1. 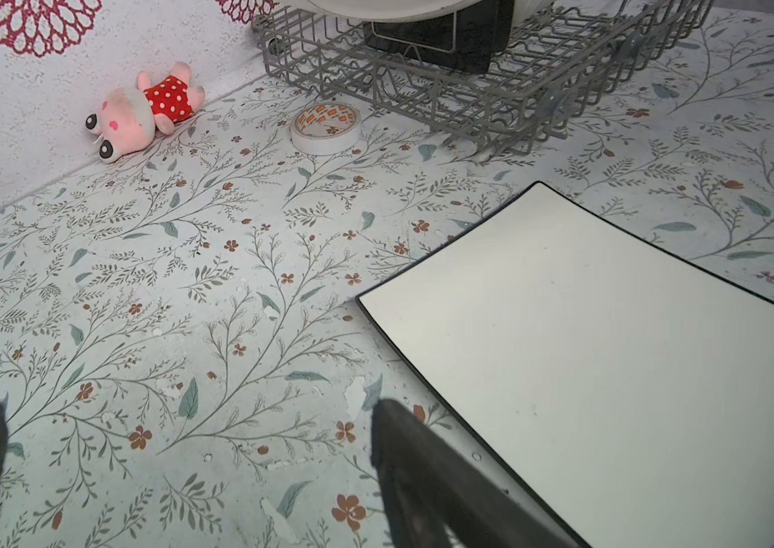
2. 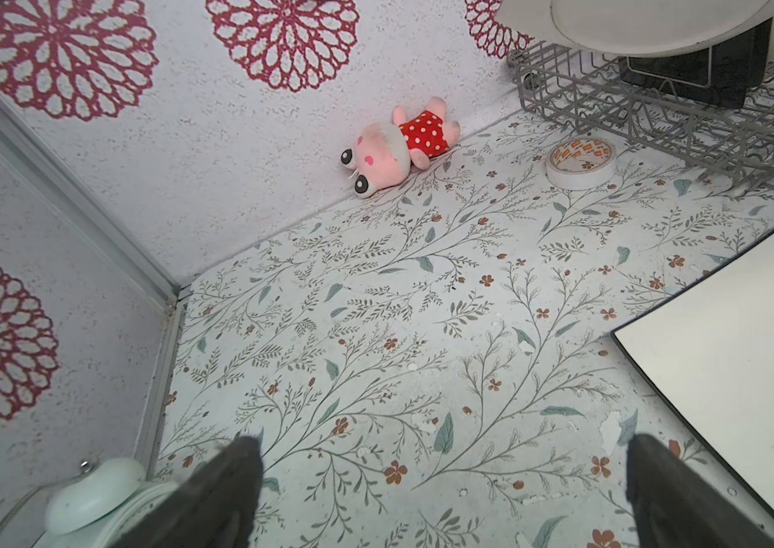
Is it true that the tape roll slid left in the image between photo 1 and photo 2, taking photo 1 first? No.
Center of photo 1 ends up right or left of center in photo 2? Right.
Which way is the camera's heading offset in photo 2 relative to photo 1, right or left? Left.
